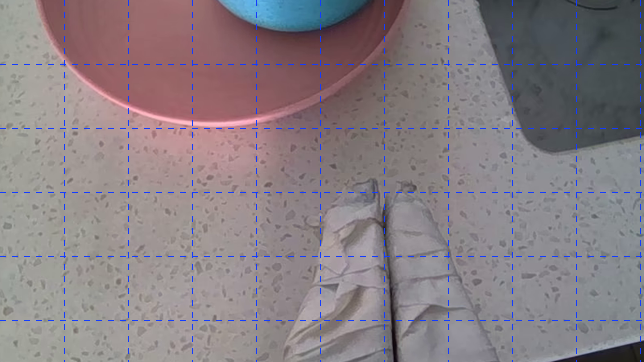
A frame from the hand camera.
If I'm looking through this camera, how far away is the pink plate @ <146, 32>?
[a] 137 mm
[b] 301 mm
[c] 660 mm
[b] 301 mm
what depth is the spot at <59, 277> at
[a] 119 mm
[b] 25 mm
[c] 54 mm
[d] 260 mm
[d] 260 mm
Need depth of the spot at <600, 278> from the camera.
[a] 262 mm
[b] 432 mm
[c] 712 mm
[a] 262 mm
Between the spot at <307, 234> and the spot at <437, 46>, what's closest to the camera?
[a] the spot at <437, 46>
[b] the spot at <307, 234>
[b] the spot at <307, 234>
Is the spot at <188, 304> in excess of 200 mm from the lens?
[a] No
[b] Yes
[b] Yes
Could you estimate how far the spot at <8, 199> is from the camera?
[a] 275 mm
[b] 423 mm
[a] 275 mm
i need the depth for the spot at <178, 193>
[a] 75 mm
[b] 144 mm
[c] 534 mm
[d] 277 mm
[d] 277 mm
